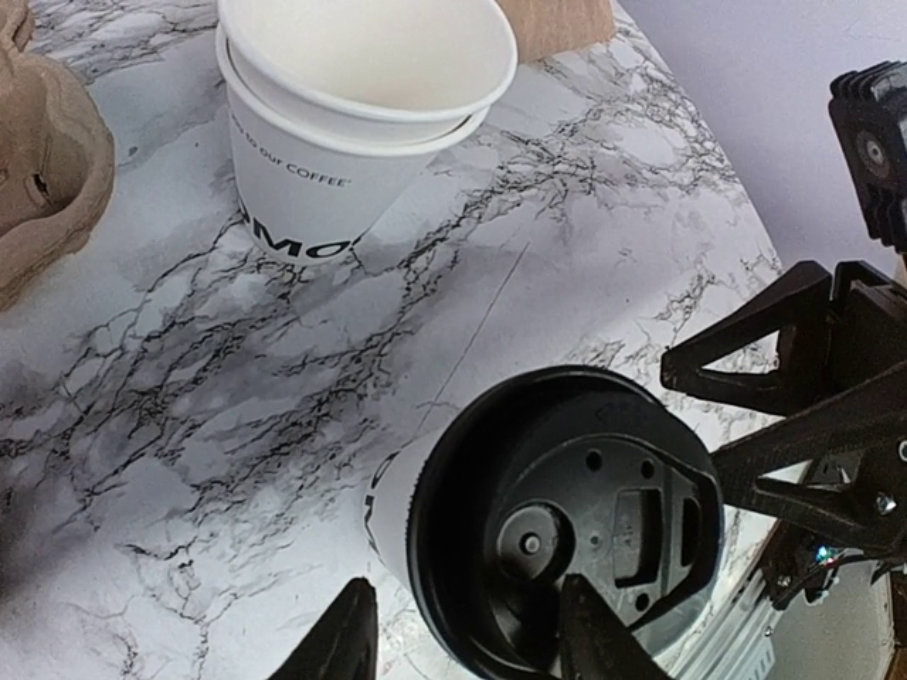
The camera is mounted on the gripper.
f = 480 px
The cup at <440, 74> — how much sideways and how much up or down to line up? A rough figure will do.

Aiming the tool tip at the cup at <440, 74> without moving forward requires 1 cm left and 11 cm up.

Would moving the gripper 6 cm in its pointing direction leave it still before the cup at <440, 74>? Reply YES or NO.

YES

